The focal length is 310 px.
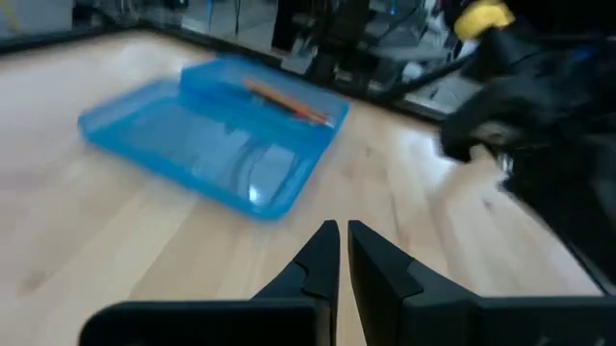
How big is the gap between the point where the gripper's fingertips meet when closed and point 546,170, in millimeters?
145

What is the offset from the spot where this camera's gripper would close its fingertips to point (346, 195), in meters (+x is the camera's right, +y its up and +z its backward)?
(0.029, -0.002, -0.236)

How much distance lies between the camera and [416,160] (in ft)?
1.585

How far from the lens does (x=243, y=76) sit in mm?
500

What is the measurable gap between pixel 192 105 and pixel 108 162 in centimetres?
14.2

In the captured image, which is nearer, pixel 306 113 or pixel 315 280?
pixel 315 280

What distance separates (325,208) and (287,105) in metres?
0.214

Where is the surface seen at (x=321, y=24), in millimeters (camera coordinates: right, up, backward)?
(22, 294, -598)

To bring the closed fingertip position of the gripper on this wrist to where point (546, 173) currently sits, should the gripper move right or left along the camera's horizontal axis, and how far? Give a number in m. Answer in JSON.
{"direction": "right", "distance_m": 0.126}

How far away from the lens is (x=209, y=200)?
0.908 ft

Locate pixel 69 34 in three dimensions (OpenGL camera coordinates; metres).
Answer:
(-0.364, 0.217, -0.468)

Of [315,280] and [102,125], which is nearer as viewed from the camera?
[315,280]

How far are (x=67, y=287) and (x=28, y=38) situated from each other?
409 millimetres

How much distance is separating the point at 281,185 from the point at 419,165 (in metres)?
0.243

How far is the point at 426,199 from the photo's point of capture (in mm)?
390

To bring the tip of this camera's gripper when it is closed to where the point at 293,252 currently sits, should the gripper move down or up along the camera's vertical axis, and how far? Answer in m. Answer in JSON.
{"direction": "down", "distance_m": 0.043}

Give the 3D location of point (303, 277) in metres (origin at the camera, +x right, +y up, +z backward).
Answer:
(-0.001, -0.022, -0.067)

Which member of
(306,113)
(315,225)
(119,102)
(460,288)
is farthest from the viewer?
(306,113)

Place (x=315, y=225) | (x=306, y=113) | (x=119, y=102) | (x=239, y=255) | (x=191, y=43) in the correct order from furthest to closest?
(x=191, y=43) > (x=306, y=113) > (x=119, y=102) > (x=315, y=225) > (x=239, y=255)

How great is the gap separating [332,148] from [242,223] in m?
0.205

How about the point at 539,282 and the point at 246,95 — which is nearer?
the point at 539,282

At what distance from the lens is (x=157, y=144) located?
31.5 cm

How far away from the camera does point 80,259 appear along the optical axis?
0.197m

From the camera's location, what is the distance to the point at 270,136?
1.265 ft

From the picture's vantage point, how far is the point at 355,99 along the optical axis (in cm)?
64.5

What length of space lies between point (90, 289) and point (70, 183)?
0.107m

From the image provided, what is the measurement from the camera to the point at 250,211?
0.897 feet
